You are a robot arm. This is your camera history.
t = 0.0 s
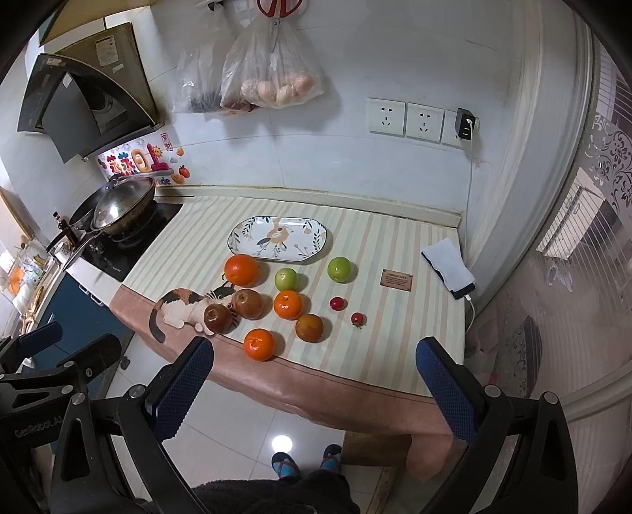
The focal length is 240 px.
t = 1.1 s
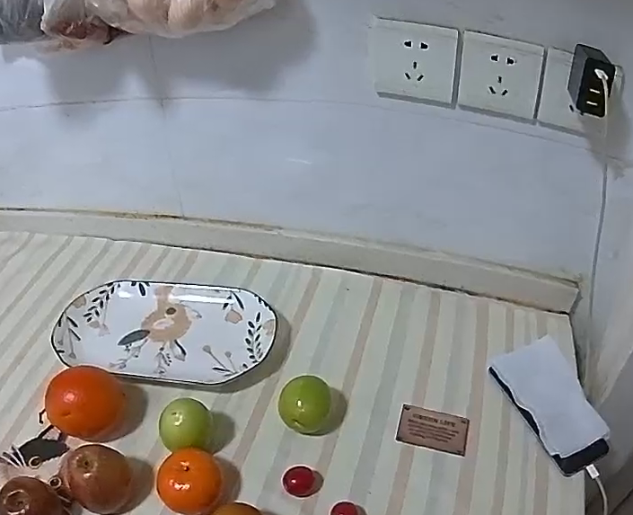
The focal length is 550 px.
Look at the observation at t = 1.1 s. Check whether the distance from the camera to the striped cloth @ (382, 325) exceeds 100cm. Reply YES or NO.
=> NO
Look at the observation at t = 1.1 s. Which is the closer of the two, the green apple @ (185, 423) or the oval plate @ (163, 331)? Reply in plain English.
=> The closer one is the green apple.
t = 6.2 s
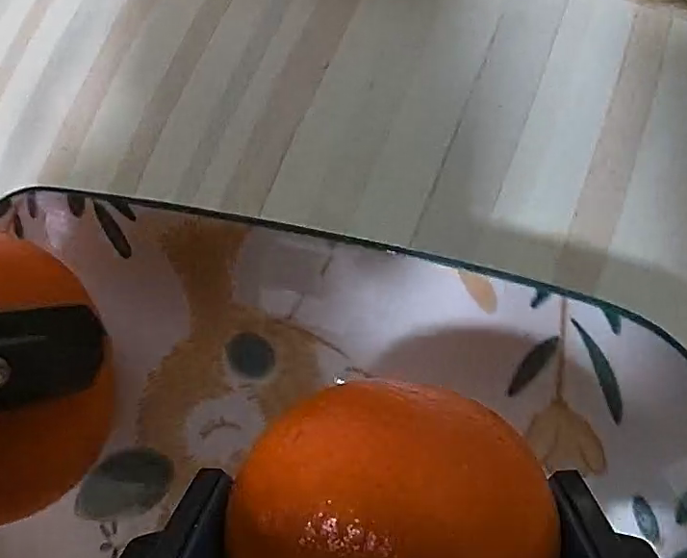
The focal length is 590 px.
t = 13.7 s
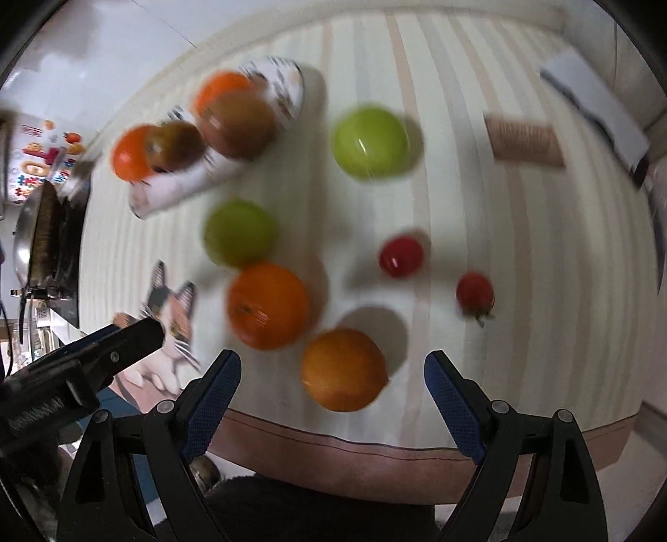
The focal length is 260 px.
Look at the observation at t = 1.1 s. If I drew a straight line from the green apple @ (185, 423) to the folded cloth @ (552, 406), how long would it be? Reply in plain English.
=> About 38.9cm, straight-line.
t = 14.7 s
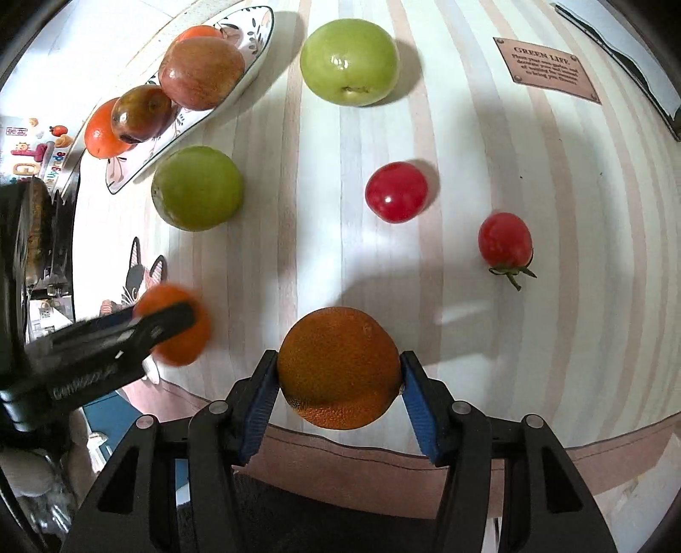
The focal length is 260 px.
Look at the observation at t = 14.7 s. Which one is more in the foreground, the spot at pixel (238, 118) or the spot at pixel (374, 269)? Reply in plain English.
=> The spot at pixel (374, 269), it seems.
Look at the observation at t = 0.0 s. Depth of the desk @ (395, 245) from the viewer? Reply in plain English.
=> Somewhere near 61.4cm.
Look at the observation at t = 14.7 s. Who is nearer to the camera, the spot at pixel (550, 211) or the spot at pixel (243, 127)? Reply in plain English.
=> That's the spot at pixel (550, 211).
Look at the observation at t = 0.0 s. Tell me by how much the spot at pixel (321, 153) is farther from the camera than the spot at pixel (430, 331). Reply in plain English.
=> My estimate is 15.7cm.
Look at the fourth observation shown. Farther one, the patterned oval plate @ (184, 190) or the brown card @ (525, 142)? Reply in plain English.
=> The more distant is the patterned oval plate.
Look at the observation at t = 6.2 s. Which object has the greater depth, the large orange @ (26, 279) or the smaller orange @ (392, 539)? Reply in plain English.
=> It's the large orange.
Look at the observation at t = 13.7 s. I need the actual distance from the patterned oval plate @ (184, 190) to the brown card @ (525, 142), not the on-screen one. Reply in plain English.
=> Around 34.3cm.
